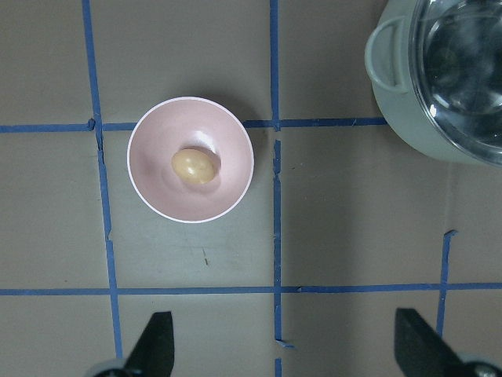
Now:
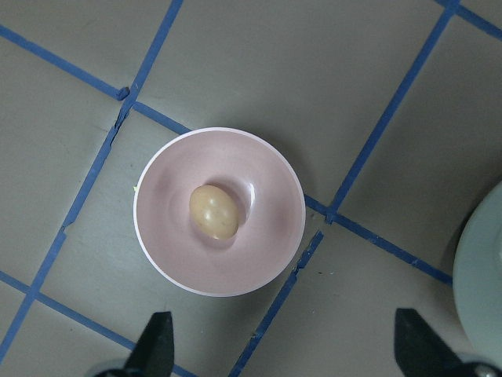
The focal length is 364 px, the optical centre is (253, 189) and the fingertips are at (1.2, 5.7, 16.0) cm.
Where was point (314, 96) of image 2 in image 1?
[216, 49]
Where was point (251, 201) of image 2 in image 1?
[215, 145]
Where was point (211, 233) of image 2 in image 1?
[198, 180]
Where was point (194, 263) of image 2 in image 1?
[200, 207]
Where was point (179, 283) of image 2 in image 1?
[197, 221]
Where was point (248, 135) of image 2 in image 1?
[175, 99]
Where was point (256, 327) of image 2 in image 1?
[273, 230]
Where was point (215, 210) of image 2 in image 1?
[192, 164]
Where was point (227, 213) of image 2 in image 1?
[201, 161]
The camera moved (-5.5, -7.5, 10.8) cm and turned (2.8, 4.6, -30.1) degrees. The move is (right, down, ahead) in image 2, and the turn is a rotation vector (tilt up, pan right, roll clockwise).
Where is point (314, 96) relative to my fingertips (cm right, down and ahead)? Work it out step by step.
Match in image 1: (216, 49)
Lens distortion: small
Corrected for the turn = (216, 49) rotated by (-2.8, -4.6, 30.1) degrees = (258, 61)
Disparity in x = 258 − 314 = -56 px
Pixels from centre = 258 − 253 = 5 px
Depth = (focal length × move right − pixels from centre × move ahead) / disparity = (364 × (-5.5) − 5 × 10.8) / (-56) = (-2002 − 54) / (-56) = -2056 / (-56) = 36.7 cm
Right of the camera = (x − centre x) × depth / focal length = (314 − 253) × 36.7 / 364 = 6.2 cm
Down from the camera = (y − centre y) × depth / focal length = (96 − 189) × 36.7 / 364 = -9.4 cm
From the fingertips = (right, down, depth) − fingertips = (6.2, -9.4, 36.7) − (1.2, 5.7, 16.0) = (5.0, -15.1, 20.7) cm
If I closed now, would that point be between the fingertips? no
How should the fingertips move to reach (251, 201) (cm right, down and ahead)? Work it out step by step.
Match in image 1: (215, 145)
Lens distortion: small
Corrected for the turn = (215, 145) rotated by (-2.8, -4.6, 30.1) degrees = (210, 141)
Disparity in y = 141 − 201 = -60 px
Pixels from centre = 141 − 189 = -48 px
Depth = (focal length × move down − pixels from centre × move ahead) / disparity = (364 × (-7.5) − (-48) × 10.8) / (-60) = (-2730 − (-518.4)) / (-60) = -2211.6 / (-60) = 36.9 cm
Right of the camera = (x − centre x) × depth / focal length = (251 − 253) × 36.9 / 364 = -0.2 cm
Down from the camera = (y − centre y) × depth / focal length = (201 − 189) × 36.9 / 364 = 1.2 cm
From the fingertips = (right, down, depth) − fingertips = (-0.2, 1.2, 36.9) − (1.2, 5.7, 16.0) = (-1.4, -4.5, 20.9) cm
If I closed now, would that point be between the fingertips? no
